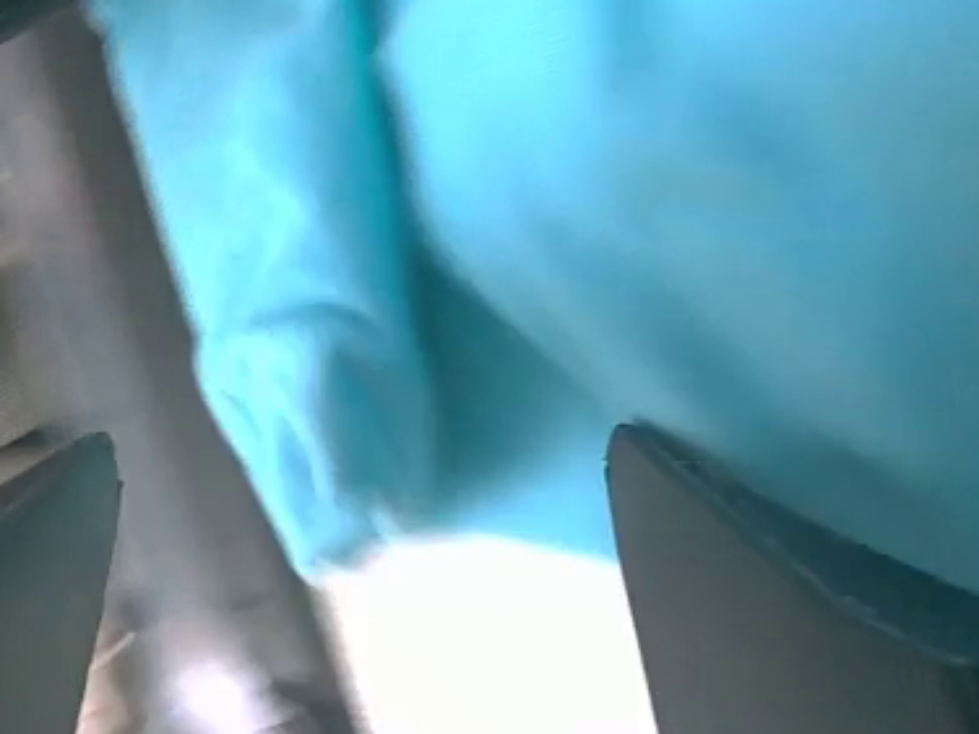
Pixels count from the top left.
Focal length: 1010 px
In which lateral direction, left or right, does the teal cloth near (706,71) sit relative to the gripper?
Right

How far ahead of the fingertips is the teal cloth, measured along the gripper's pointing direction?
~19 mm

